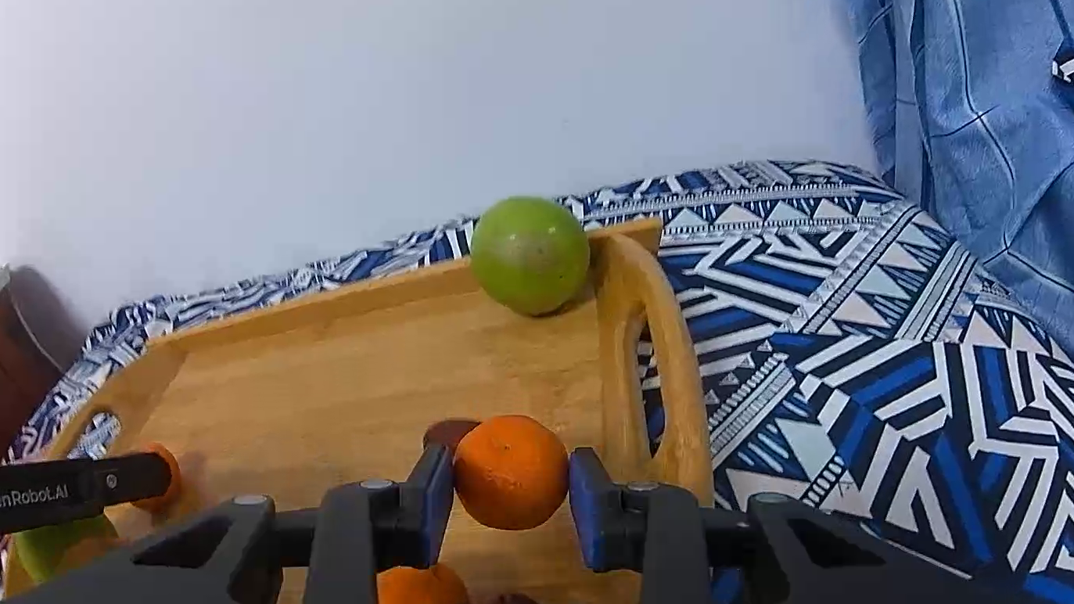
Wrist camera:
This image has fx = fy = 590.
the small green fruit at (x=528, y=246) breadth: 58 millimeters
